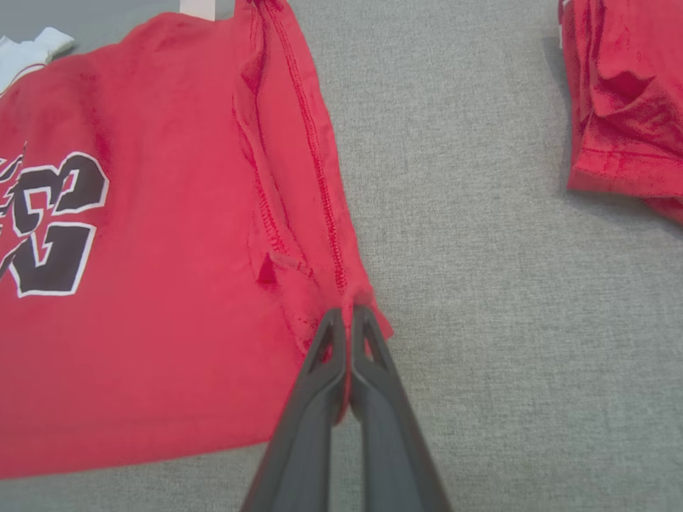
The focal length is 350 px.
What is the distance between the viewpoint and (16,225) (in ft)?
0.70

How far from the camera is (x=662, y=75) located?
0.16 meters

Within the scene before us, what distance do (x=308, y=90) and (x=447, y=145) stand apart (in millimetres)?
93

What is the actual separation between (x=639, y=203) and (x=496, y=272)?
0.08 metres

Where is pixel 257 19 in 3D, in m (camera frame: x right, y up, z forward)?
(-0.059, 0.163, 0.252)

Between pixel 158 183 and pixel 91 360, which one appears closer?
pixel 91 360

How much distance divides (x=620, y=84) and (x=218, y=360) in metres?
0.22

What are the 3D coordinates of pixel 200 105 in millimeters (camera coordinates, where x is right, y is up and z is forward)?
(-92, 97, 234)

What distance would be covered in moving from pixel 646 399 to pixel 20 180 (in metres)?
0.36

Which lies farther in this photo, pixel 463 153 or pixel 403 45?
pixel 403 45

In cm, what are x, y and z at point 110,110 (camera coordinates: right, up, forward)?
(-15.6, 9.8, 24.1)

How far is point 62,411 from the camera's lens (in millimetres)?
161

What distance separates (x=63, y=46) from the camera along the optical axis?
12.17 inches

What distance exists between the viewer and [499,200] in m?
0.18

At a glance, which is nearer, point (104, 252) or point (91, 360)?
point (91, 360)

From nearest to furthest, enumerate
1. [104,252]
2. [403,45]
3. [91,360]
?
1. [91,360]
2. [104,252]
3. [403,45]

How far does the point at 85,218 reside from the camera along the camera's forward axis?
0.20m

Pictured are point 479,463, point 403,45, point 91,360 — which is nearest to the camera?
point 479,463

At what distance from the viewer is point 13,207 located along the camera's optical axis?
0.22 m

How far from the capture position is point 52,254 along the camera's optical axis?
0.19 metres

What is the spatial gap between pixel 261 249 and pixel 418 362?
0.09 metres

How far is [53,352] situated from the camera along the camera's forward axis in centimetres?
17.2

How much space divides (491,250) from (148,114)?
229 mm
